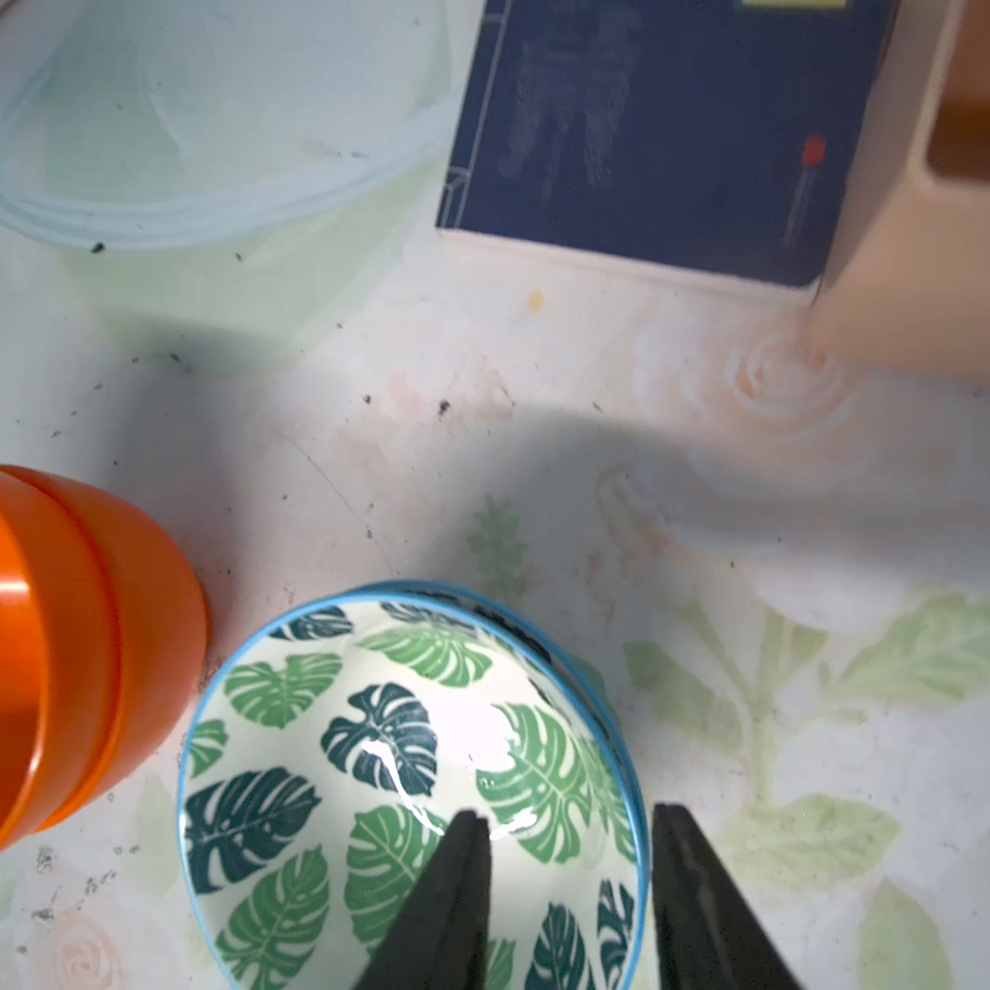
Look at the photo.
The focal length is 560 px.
Query: Which way is the navy book from the hand, and how far along each of the hand's axes?
Result: 1.3 in to the right; 4.4 in up; 6.1 in forward
Query: The leaf-print bowl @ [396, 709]: left or right of the hand?
Result: left
